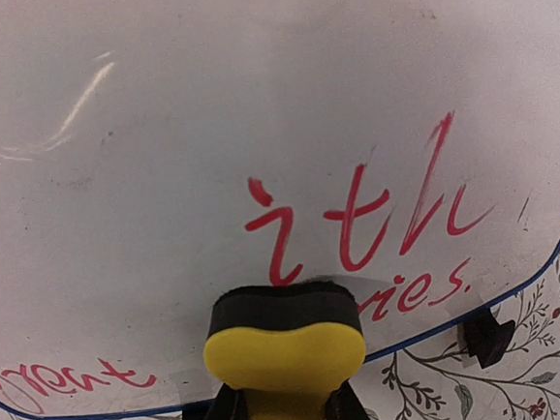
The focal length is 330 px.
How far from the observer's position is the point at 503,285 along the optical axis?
13.5 centimetres

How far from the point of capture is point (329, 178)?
7.0cm

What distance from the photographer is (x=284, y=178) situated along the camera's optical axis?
67 mm

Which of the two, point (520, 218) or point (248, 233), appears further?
point (520, 218)

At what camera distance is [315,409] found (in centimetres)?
7.7

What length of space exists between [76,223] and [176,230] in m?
0.023

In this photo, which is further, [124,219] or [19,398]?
[19,398]

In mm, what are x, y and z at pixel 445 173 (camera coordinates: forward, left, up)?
(78, -43, 9)

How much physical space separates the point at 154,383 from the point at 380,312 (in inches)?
3.45

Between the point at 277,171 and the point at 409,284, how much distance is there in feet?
0.218

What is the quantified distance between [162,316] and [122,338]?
17 millimetres

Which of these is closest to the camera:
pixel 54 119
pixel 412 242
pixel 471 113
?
pixel 54 119

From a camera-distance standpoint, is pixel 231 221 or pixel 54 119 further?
pixel 231 221

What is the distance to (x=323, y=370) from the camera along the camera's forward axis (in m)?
0.073

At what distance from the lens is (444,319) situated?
0.133 metres

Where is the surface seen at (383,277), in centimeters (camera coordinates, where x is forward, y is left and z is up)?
(9.6, -3.1, -2.0)

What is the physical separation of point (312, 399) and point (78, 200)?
7.3cm

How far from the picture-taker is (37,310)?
0.072 meters

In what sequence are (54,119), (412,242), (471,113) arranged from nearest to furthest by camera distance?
1. (54,119)
2. (471,113)
3. (412,242)

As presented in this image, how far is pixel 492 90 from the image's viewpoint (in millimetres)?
67

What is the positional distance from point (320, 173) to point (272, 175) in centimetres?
1.0

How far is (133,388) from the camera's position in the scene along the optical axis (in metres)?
0.106

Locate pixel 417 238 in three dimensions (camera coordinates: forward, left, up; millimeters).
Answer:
(90, -40, -8)
